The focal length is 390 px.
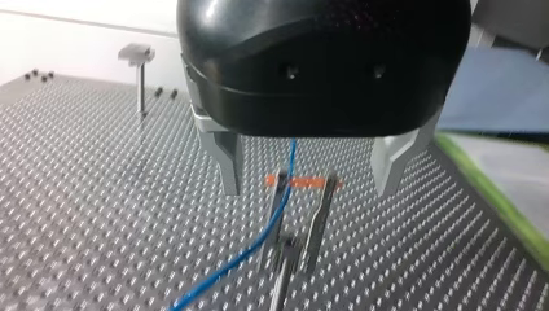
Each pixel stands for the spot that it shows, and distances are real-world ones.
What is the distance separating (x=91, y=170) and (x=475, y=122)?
818 millimetres

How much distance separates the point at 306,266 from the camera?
0.219m

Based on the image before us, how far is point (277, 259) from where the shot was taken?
0.718 ft

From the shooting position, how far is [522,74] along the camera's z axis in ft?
3.533

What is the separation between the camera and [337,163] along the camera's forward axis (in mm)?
617

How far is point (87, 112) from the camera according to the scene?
0.646m

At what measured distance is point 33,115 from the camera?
602mm

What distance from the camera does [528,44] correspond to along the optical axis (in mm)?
1244

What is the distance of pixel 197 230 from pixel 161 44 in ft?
3.296

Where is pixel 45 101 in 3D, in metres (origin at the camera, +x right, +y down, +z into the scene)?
(-0.389, -0.110, 0.660)

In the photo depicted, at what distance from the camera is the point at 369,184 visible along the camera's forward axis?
0.573 metres

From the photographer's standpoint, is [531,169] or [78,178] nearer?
[78,178]

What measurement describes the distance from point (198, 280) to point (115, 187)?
7.16 inches

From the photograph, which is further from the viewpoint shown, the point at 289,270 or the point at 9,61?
the point at 9,61

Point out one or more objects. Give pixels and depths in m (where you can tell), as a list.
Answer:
- clip (319, 224): 0.207 m
- cable (259, 239)

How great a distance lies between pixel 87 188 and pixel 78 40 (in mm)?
956

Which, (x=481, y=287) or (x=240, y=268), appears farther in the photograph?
(x=481, y=287)

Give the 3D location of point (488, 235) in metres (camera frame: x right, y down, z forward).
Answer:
(0.265, 0.085, 0.499)
